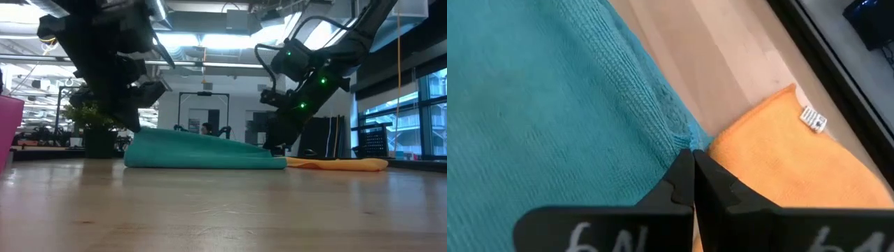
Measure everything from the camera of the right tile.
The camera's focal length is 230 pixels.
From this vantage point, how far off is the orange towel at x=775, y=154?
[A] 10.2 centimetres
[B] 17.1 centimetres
B
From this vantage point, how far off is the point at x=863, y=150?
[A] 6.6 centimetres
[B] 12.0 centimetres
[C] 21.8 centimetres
C
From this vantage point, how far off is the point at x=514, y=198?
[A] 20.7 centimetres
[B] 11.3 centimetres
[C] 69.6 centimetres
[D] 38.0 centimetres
B
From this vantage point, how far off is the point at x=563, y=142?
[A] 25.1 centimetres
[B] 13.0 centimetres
B
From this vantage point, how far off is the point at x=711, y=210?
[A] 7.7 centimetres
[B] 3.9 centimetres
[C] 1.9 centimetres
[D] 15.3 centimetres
A
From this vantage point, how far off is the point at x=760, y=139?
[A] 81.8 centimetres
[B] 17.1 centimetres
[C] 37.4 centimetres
B
